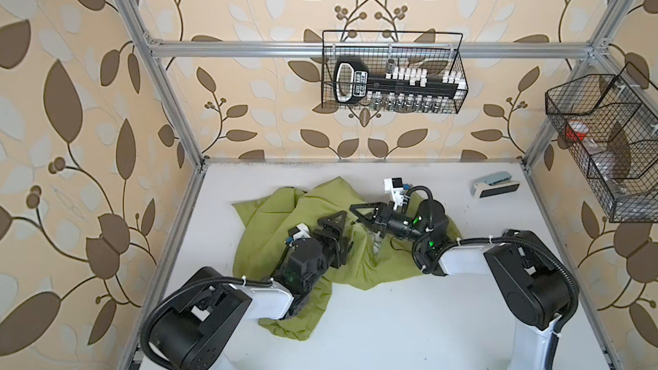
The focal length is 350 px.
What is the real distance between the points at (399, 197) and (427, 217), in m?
0.142
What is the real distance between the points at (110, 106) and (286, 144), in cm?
52.9
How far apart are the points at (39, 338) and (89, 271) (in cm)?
15.6
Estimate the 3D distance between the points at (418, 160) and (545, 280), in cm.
75.2
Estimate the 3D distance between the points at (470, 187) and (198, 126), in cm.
92.6
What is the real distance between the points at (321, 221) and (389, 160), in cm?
54.1
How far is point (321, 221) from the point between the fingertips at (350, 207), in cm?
8.9
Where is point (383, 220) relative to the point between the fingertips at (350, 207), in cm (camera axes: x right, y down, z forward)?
7.3, 2.5, -7.4
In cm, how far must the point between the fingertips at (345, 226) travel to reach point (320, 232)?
10.8
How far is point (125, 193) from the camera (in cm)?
87.2
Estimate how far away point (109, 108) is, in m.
0.817
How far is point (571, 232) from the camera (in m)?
1.057
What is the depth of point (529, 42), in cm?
93.0
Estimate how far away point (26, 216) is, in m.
0.605
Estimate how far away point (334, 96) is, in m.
0.885
